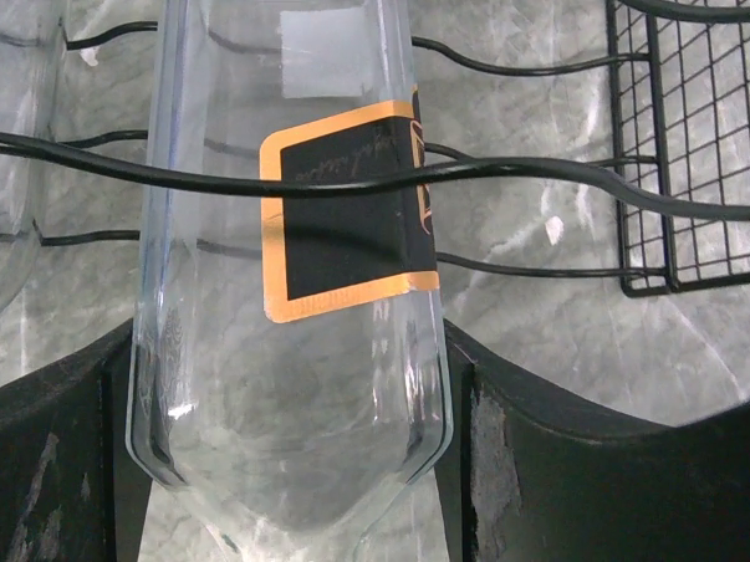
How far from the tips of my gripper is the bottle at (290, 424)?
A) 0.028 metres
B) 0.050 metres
B
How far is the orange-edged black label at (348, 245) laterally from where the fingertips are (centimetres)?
Right by 1.1 centimetres.
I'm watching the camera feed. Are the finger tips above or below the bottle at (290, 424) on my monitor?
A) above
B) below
A
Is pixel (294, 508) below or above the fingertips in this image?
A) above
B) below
B
